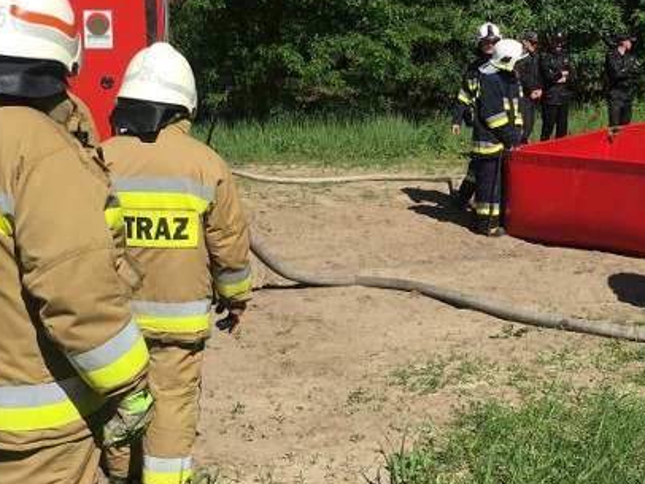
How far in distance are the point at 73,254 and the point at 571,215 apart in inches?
251

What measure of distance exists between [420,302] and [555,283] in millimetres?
1111

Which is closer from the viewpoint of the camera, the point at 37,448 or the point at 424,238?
the point at 37,448

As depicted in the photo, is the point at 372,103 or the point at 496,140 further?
the point at 372,103

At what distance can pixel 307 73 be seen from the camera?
50.7 ft

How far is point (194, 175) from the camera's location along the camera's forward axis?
3807mm

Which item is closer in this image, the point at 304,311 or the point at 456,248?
the point at 304,311

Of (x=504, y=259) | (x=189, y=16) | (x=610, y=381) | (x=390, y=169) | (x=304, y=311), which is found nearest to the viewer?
(x=610, y=381)

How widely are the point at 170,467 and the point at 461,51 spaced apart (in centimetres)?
1423

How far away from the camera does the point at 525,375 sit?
5.58 m

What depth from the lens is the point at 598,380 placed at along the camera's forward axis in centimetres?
548

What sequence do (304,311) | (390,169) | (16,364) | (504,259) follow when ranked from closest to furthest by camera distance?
(16,364) < (304,311) < (504,259) < (390,169)

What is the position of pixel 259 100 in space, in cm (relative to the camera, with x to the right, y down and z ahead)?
(-96, -219, 1704)

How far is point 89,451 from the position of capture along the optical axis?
2.79m

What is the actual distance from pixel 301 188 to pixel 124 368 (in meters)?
8.70

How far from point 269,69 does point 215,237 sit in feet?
41.1

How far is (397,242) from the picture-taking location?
350 inches

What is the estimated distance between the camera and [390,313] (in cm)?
677

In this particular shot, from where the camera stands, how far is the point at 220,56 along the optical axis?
16624 millimetres

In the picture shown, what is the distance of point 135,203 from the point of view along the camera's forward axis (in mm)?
3828

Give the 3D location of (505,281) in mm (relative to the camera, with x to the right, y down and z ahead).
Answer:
(1272, 275, 7545)

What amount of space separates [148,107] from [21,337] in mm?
1332

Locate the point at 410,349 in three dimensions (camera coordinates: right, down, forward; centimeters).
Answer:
(49, 60, 606)
